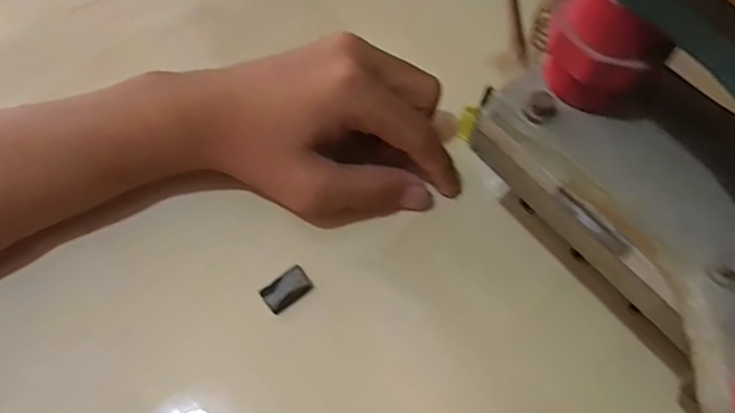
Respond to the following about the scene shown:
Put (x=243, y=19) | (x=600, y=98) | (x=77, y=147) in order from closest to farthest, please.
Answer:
(x=600, y=98) < (x=77, y=147) < (x=243, y=19)

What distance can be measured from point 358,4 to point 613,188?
0.963 feet

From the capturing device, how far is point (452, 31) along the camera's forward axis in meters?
0.464

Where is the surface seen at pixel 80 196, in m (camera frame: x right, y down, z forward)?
(-0.141, -0.005, 0.273)

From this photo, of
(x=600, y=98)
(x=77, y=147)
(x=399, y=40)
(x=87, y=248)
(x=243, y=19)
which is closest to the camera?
(x=600, y=98)

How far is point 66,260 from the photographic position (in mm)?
285

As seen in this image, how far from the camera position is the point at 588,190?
0.190 meters

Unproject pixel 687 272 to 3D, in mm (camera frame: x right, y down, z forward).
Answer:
(100, 21, 173)

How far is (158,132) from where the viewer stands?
26.6cm

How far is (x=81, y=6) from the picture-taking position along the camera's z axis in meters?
0.363

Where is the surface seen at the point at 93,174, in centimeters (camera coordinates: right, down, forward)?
(-13.2, -1.6, 26.9)

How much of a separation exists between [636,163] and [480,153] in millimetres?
63

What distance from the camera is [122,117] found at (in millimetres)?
261

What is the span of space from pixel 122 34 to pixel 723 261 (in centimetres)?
34.2

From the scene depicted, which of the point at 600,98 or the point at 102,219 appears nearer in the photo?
the point at 600,98

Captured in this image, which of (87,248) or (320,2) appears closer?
(87,248)

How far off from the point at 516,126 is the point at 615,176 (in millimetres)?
38

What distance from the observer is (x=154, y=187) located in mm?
283

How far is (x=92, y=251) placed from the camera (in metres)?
0.288

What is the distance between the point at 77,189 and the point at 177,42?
134 mm

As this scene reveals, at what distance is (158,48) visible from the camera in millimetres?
355

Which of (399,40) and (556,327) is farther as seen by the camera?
(399,40)

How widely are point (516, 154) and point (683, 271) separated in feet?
0.226
